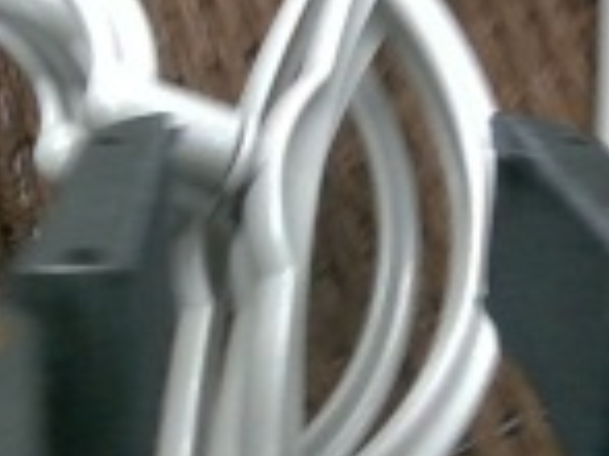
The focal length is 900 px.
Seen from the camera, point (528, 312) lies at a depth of 10 centimeters.
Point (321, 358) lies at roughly 23 centimeters from the camera.
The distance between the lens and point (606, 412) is 8 centimeters.
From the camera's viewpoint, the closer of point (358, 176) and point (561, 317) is point (561, 317).
